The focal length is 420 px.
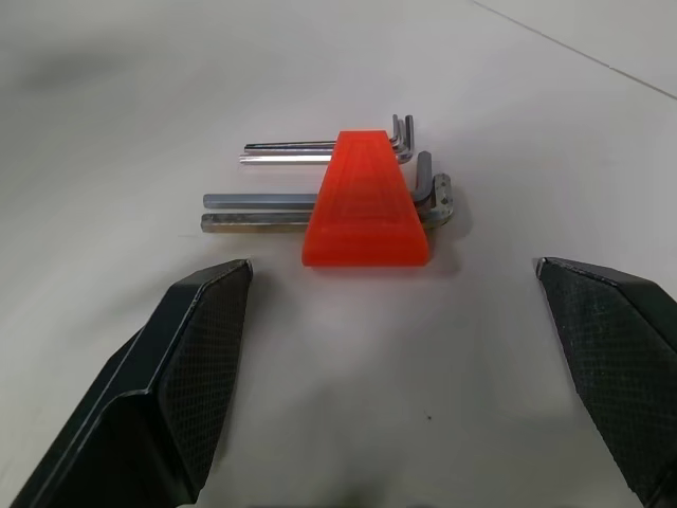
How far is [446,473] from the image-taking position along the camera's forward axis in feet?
0.244

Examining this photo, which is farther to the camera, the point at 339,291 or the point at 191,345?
the point at 339,291

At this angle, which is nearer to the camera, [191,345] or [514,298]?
[191,345]

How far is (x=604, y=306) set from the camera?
0.072 m

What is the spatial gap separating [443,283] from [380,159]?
36 millimetres

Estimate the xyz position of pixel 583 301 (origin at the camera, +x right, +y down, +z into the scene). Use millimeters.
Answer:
(47, 9, 78)

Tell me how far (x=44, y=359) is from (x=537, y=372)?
0.104 metres

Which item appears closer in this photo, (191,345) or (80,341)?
(191,345)

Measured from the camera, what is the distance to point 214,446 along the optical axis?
0.252ft

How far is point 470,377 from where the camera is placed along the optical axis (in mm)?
85

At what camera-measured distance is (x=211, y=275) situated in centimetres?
8.5

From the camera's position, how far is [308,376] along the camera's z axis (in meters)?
0.086

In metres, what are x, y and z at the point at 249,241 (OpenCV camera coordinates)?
(-0.022, -0.003, 0.107)

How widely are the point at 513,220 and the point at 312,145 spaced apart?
0.196ft

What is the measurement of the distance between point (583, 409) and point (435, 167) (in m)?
0.069

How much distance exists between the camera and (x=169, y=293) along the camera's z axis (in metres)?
0.077

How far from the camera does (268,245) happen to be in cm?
10.7

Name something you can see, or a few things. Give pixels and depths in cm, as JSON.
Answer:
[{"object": "holder", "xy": [365, 207], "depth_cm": 9.6}]
